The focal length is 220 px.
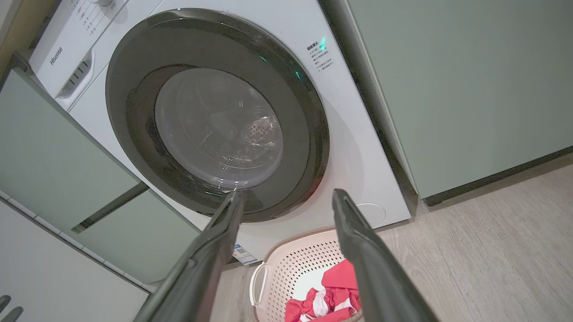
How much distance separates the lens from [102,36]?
399 millimetres

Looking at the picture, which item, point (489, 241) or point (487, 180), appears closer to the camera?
point (489, 241)

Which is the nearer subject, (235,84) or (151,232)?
(235,84)

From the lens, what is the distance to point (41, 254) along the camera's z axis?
2.521ft

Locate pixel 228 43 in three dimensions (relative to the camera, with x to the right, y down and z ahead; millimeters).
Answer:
(-94, -197, 360)

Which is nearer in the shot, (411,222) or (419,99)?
(419,99)

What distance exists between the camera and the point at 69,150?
559 mm

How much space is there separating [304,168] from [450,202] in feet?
1.456

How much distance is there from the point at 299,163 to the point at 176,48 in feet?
1.060

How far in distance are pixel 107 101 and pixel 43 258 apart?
788mm

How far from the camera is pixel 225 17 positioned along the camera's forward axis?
13.24 inches

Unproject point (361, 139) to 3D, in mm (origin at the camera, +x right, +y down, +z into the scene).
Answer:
(163, -49, 474)

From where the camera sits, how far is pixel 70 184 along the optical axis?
637mm

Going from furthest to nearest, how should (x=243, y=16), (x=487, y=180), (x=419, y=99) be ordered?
(x=487, y=180) → (x=419, y=99) → (x=243, y=16)

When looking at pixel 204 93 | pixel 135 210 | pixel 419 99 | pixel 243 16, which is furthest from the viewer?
pixel 135 210

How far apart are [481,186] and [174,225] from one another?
926mm

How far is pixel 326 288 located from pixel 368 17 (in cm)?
55.3

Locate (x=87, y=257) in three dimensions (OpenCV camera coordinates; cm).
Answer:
(-83.4, 40.1, 89.4)

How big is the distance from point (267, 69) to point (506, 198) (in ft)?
2.155

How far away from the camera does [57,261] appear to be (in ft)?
2.647

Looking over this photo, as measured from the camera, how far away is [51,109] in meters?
0.491

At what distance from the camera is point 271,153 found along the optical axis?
54.4cm

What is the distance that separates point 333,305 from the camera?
451 millimetres
